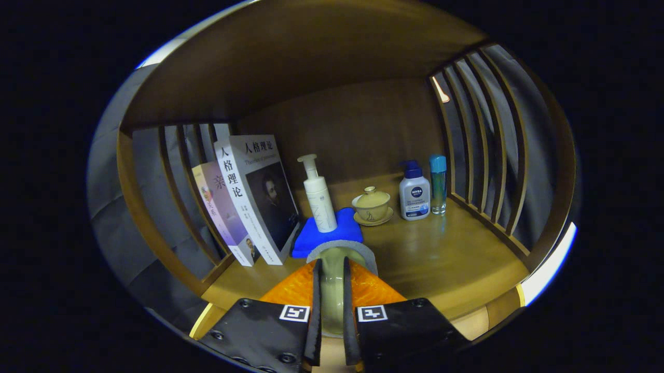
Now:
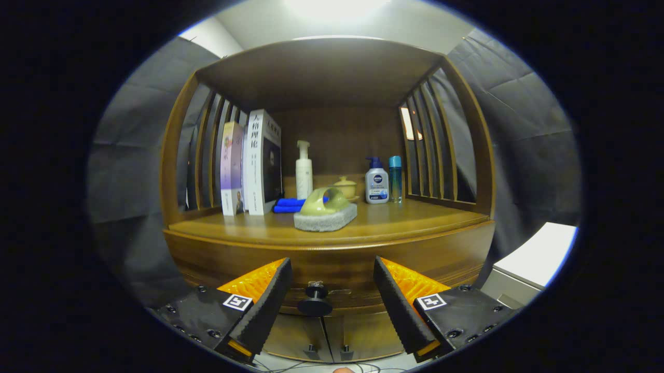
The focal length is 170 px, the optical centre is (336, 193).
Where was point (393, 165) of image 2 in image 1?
[436, 169]
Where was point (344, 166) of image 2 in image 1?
[369, 166]
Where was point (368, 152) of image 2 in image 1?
[397, 141]
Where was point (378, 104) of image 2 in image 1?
[400, 75]
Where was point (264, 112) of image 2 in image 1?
[231, 142]
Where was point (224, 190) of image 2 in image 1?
[230, 246]
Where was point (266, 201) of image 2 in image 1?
[281, 245]
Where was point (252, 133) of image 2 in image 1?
[229, 177]
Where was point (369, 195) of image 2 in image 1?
[406, 212]
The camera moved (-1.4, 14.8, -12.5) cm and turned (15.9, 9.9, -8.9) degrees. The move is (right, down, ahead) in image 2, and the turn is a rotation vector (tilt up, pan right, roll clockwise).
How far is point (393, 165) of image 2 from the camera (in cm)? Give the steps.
Same point in image 1: (436, 169)
Lens distortion: too large to triangulate
Estimated depth ≈ 44.2 cm
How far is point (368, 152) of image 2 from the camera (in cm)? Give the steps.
Same point in image 1: (397, 141)
Lens distortion: too large to triangulate
Estimated depth ≈ 52.8 cm
